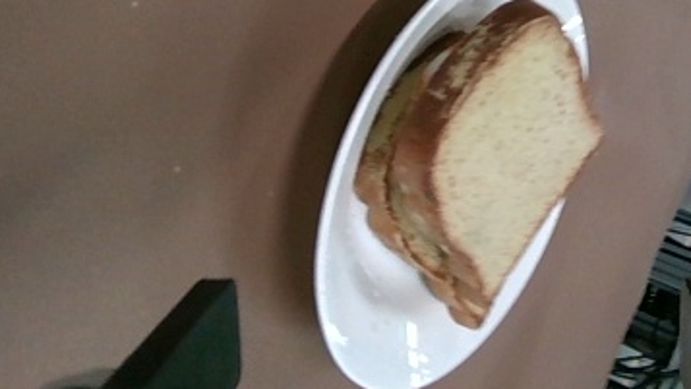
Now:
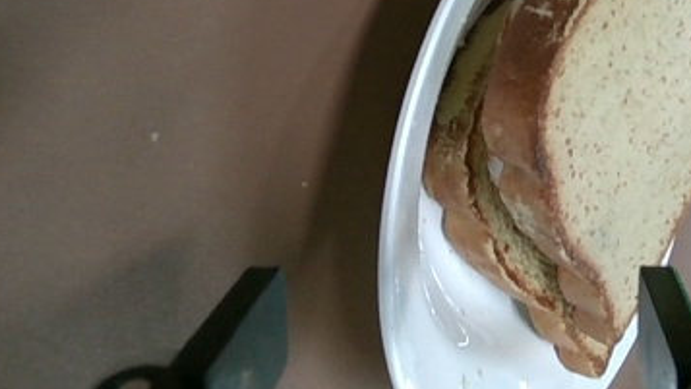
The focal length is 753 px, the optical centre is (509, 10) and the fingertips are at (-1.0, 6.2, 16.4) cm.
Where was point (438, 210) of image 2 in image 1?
[364, 208]
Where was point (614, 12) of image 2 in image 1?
[490, 93]
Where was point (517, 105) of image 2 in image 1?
[416, 156]
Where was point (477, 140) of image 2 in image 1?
[392, 166]
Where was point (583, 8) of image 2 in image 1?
[466, 95]
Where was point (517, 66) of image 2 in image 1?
[418, 130]
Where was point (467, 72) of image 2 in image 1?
[390, 115]
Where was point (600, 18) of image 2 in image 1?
[479, 99]
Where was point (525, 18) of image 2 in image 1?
[426, 97]
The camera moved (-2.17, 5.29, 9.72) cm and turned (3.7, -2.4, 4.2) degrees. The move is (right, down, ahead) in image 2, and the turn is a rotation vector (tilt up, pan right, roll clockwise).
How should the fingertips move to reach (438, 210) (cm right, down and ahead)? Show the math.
Same point in image 1: (364, 208)
Lens distortion: small
Corrected for the turn = (364, 208) rotated by (-3.7, 2.4, -4.2) degrees = (411, 269)
Disparity in y = 269 - 210 = 59 px
Pixels from centre = 269 - 10 = 259 px
Depth = (focal length × move down - pixels from centre × move ahead) / disparity = (753 × 5.29 - 259 × 9.72) / 59 = (3983.37 - 2517.48) / 59 = 1465.89 / 59 = 24.8 cm
Right of the camera = (x - centre x) × depth / focal length = (438 - 509) × 24.8 / 753 = -2.3 cm
Down from the camera = (y - centre y) × depth / focal length = (210 - 10) × 24.8 / 753 = 6.6 cm
From the fingertips = (right, down, depth) - fingertips = (-2.3, 6.6, 24.8) - (-1.0, 6.2, 16.4) = (-1.3, 0.4, 8.4) cm
Between the fingers? no
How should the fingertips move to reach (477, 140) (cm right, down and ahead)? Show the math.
Same point in image 1: (392, 166)
Lens distortion: small
Corrected for the turn = (392, 166) rotated by (-3.7, 2.4, -4.2) degrees = (436, 224)
Disparity in y = 224 - 140 = 84 px
Pixels from centre = 224 - 10 = 214 px
Depth = (focal length × move down - pixels from centre × move ahead) / disparity = (753 × 5.29 - 214 × 9.72) / 84 = (3983.37 - 2080.08) / 84 = 1903.29 / 84 = 22.7 cm
Right of the camera = (x - centre x) × depth / focal length = (477 - 509) × 22.7 / 753 = -1.0 cm
Down from the camera = (y - centre y) × depth / focal length = (140 - 10) × 22.7 / 753 = 3.9 cm
From the fingertips = (right, down, depth) - fingertips = (-1.0, 3.9, 22.7) - (-1.0, 6.2, 16.4) = (0.0, -2.3, 6.3) cm
Between the fingers? no
